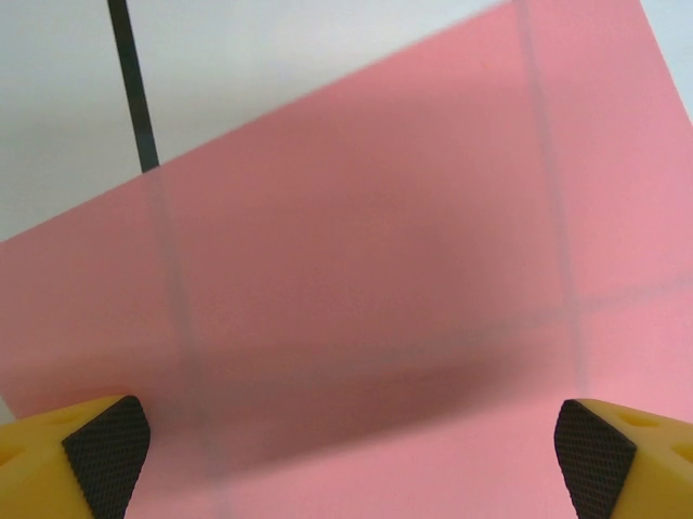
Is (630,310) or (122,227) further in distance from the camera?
(630,310)

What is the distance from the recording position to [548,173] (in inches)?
4.55

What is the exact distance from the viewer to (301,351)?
0.102 meters

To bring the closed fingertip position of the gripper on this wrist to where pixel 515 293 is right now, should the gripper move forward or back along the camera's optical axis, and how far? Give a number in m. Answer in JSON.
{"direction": "forward", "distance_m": 0.020}

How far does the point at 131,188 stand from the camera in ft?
0.307

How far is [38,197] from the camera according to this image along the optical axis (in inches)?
3.53

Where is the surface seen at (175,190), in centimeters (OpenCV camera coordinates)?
(-3.8, -1.6, 9.6)

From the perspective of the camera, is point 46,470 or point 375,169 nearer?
point 46,470

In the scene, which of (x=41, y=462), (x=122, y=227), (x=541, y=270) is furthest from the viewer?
(x=541, y=270)

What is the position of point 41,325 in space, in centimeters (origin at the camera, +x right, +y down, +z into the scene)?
(-6.4, 1.4, 9.0)

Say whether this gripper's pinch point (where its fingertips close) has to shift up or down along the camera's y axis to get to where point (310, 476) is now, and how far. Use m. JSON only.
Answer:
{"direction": "down", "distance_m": 0.018}

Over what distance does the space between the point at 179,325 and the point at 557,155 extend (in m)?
0.107

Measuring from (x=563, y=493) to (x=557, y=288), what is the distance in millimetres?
58

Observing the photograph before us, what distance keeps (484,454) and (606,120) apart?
98 millimetres

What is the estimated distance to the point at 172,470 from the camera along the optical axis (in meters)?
0.096

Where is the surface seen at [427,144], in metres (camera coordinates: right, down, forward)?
(0.021, -0.030, 0.108)

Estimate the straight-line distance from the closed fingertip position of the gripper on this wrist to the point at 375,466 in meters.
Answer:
0.022

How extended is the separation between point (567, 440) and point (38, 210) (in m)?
0.122

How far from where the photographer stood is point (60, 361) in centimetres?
9.1

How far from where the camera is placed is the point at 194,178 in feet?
0.316

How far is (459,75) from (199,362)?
0.096 m

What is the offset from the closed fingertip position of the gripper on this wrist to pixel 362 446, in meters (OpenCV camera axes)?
(0.003, 0.011, 0.012)

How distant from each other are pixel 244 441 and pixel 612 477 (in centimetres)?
7.5

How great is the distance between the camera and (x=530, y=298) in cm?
11.5

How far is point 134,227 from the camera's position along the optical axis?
3.70 inches

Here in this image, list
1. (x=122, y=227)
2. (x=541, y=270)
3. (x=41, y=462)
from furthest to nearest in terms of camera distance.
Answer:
(x=541, y=270), (x=122, y=227), (x=41, y=462)

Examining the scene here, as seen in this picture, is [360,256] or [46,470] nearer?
[46,470]
